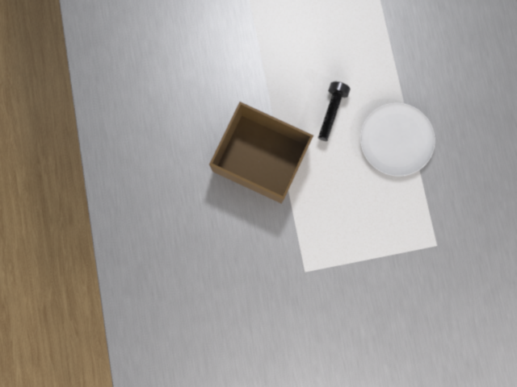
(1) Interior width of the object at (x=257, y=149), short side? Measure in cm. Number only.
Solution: 11.1
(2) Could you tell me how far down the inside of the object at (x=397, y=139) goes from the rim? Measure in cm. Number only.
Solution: 1.0
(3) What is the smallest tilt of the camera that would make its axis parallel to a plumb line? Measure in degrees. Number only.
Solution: 6
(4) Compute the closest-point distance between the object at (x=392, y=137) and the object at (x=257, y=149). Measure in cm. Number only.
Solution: 9.1
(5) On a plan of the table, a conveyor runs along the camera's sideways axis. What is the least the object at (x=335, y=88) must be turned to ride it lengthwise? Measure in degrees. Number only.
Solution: 71
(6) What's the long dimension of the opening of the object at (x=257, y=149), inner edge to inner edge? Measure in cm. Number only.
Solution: 12.9
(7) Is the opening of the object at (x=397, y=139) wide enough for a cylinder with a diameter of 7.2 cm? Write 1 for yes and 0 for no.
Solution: 1
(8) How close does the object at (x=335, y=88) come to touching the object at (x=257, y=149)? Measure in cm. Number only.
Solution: 1.6
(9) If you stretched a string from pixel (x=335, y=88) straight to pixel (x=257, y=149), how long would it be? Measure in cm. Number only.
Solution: 17.6
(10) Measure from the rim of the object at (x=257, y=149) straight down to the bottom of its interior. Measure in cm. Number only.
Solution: 7.5
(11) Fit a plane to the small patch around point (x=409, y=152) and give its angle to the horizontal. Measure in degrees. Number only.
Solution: 0
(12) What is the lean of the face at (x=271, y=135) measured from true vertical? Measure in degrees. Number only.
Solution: 89
